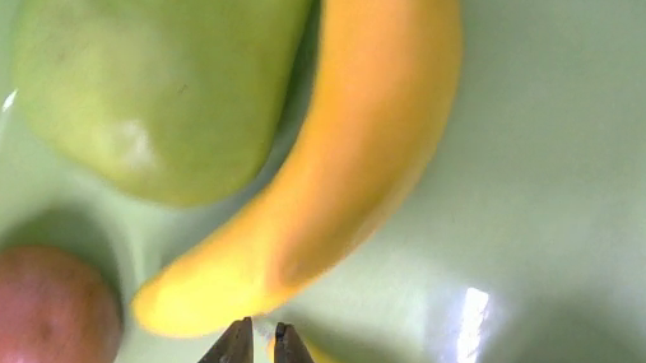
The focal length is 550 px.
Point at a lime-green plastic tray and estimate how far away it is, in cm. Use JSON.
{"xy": [590, 255], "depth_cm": 15.0}
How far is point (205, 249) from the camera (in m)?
0.169
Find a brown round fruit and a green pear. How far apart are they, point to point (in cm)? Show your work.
Brown round fruit: pixel (21, 347), depth ≈ 19.9 cm
Green pear: pixel (159, 38), depth ≈ 12.3 cm
Gap across the image ≈ 10.5 cm
Depth gap = 19.9 − 12.3 = 7.6 cm
Distance = √(gap across the image² + depth gap²) = √(10.5² + 7.6²) = 13.0 cm
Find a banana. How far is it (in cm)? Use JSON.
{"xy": [343, 182], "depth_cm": 13.7}
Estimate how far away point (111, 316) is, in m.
0.223
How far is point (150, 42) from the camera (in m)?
0.123
